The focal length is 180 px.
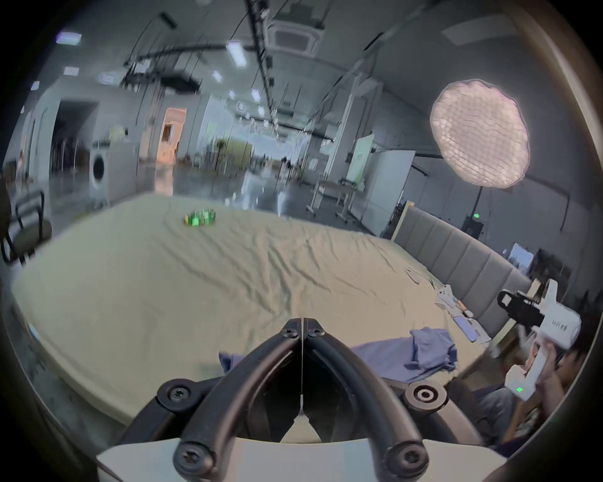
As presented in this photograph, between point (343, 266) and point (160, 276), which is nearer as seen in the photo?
point (160, 276)

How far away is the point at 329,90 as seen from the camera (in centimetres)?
549.1

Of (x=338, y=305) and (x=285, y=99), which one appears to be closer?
(x=338, y=305)

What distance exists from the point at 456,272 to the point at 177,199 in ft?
5.864

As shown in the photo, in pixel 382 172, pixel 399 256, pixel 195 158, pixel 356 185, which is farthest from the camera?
pixel 195 158

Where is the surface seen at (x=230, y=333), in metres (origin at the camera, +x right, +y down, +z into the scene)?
(-0.150, 0.193, 0.325)

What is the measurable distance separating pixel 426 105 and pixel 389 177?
5.251 m

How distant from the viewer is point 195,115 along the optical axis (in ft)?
15.784

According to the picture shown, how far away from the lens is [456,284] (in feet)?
2.632

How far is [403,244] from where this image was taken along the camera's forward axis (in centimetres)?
132.5

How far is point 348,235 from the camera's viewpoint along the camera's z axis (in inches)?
48.04

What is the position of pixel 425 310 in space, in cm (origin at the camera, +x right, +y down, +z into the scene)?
(52.6, 29.5, 61.0)

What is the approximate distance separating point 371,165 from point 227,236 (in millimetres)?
4247

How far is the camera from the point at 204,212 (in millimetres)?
765

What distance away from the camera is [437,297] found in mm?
740

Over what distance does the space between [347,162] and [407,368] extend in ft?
21.111

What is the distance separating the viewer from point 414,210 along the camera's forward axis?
4.105ft

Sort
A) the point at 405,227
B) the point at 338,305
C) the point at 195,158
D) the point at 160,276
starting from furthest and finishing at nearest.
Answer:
the point at 195,158 → the point at 405,227 → the point at 338,305 → the point at 160,276

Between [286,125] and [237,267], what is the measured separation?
25.647ft

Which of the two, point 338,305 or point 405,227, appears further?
point 405,227

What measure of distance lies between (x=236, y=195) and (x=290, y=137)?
4.874 meters

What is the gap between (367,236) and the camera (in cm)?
133.1

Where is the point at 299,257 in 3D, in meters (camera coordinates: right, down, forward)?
(-0.009, 0.063, 0.731)
